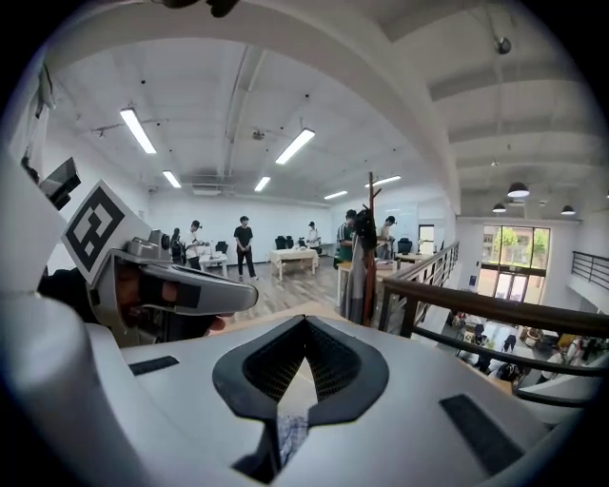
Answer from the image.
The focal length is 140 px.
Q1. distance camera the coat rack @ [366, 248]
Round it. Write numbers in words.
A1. Ninety-eight centimetres

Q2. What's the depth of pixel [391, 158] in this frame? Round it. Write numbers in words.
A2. Three hundred fifty-nine centimetres

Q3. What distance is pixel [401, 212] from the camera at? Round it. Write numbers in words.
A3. Four hundred twenty-seven centimetres

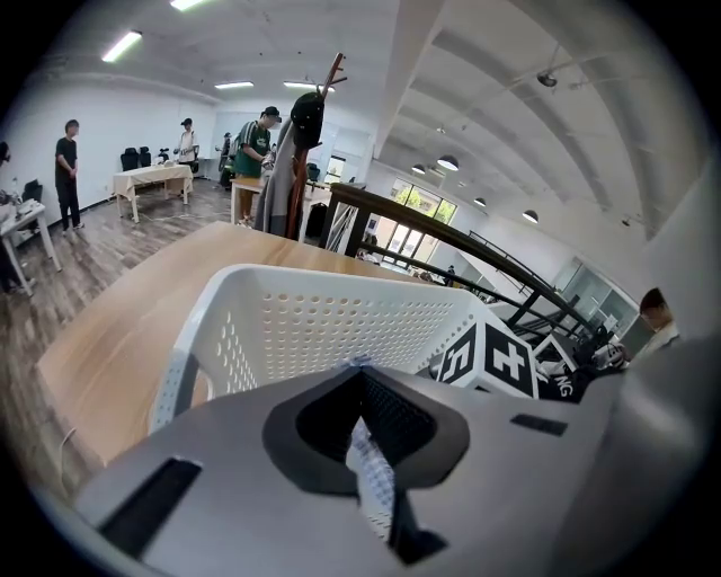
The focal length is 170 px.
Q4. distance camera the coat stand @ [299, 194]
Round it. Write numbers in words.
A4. Eighty-eight centimetres

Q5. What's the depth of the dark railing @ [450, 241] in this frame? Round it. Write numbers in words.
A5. Seventy-seven centimetres

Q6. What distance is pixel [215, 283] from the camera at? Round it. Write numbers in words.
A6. Eleven centimetres

